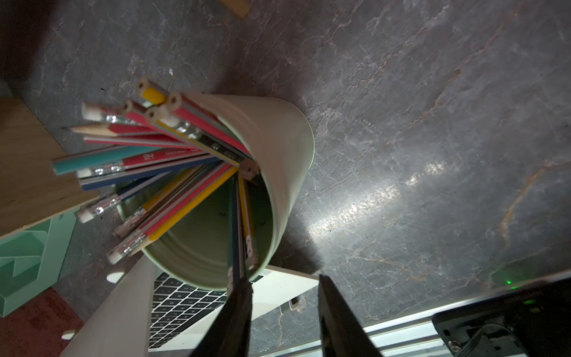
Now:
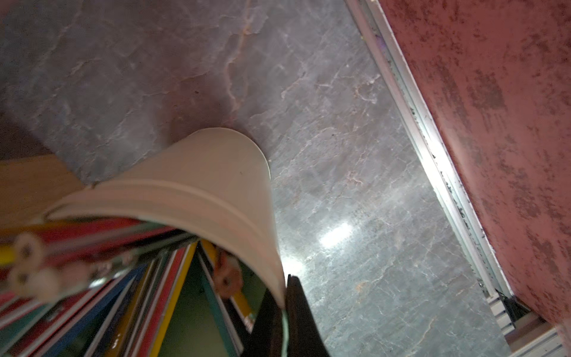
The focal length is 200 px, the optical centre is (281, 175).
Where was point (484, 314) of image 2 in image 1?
out of view
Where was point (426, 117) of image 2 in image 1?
out of view
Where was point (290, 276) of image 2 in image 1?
moved
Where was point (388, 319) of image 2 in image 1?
out of view
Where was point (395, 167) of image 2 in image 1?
out of view
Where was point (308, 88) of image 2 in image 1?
out of view
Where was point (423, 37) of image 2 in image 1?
out of view
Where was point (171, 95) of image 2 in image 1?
out of view
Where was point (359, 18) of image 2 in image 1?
out of view
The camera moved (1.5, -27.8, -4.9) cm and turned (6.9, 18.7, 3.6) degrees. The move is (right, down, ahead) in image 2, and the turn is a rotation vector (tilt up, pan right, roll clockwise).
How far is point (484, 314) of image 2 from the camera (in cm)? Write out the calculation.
Same point in image 1: out of view, so can't triangulate
Estimated depth ≈ 30.1 cm
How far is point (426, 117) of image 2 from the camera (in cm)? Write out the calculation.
Same point in image 1: out of view, so can't triangulate
Estimated depth ≈ 24.3 cm
